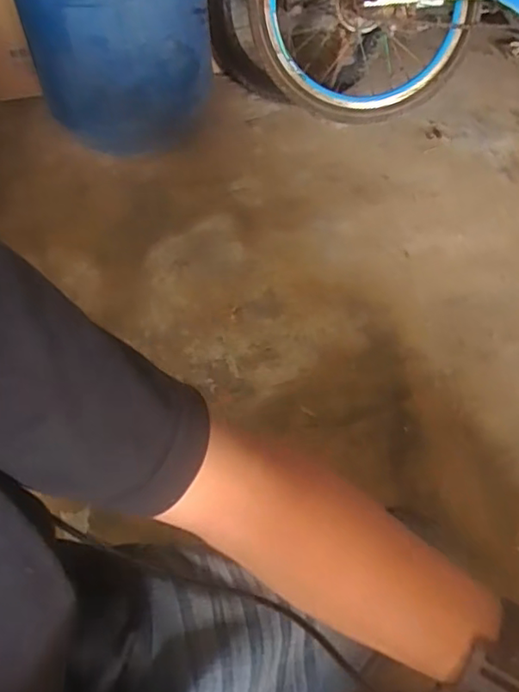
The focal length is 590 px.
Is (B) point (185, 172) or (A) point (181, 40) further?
(B) point (185, 172)

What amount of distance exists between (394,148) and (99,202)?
0.724m

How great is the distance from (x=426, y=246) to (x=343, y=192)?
0.242m

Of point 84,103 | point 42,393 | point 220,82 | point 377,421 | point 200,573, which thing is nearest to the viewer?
point 42,393

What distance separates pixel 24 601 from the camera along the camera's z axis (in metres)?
0.316

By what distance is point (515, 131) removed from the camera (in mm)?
1393

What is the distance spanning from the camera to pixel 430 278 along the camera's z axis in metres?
1.135

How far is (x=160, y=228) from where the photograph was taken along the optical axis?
4.104 feet

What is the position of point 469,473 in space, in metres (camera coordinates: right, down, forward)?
(0.315, 0.188, 0.896)

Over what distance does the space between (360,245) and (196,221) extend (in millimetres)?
350

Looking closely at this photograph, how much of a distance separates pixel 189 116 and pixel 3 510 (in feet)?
3.870

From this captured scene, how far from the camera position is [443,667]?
0.325 metres

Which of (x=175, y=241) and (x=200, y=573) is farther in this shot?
(x=175, y=241)

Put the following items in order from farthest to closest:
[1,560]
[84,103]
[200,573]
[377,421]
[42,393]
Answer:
1. [84,103]
2. [377,421]
3. [200,573]
4. [1,560]
5. [42,393]

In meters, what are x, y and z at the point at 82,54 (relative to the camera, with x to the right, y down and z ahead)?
(-0.348, -0.573, 1.105)

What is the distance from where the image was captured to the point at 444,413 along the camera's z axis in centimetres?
93.6

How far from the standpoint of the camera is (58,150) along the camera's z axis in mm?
1441

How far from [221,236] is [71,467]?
972 millimetres

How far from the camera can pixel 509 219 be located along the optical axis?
1218 mm

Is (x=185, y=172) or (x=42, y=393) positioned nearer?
(x=42, y=393)

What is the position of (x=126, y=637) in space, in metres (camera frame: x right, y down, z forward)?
(-0.099, 0.216, 0.462)

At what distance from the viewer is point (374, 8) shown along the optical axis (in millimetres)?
1185

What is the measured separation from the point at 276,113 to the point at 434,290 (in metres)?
0.706
